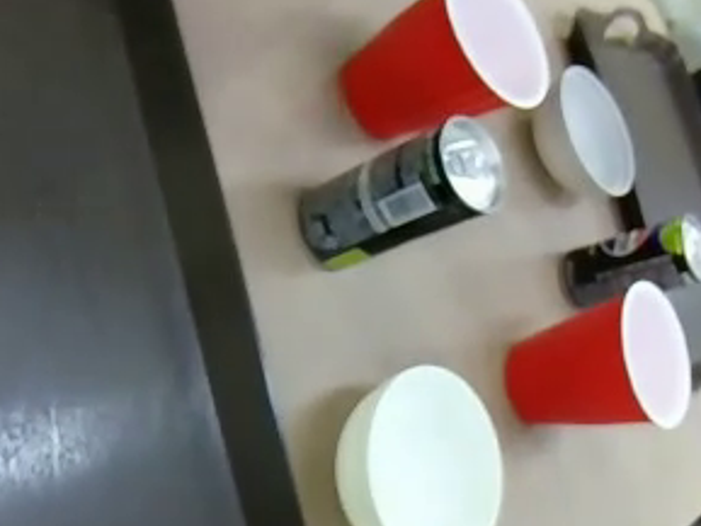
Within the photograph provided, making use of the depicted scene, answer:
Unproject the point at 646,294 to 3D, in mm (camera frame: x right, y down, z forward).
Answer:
(201, 18, 577)

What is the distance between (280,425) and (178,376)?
0.180 ft

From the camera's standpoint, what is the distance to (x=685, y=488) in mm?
798

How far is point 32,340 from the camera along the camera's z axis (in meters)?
0.37

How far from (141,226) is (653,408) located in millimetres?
343

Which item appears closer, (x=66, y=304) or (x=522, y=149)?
(x=66, y=304)

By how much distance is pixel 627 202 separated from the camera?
80.7cm

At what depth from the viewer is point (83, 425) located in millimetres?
373

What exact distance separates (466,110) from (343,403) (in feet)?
0.62

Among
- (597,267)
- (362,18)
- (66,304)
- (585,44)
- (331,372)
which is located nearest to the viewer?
(66,304)

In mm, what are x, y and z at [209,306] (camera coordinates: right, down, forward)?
(-69, 21, 431)

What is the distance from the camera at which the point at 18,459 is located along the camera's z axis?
1.134 ft

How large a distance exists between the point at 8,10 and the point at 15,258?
0.13 metres

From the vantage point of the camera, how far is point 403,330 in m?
0.55

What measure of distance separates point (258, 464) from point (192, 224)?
0.406 feet

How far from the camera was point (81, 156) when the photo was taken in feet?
1.35

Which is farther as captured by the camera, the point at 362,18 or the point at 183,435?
the point at 362,18

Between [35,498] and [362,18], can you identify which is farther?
[362,18]

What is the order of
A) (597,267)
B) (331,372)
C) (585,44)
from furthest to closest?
(585,44), (597,267), (331,372)

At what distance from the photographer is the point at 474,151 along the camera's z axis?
0.45 metres

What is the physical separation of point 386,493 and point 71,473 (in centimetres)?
15.9

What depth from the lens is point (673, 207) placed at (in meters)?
0.93

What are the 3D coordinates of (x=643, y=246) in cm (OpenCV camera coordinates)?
(22.5, -1.7, 65.2)
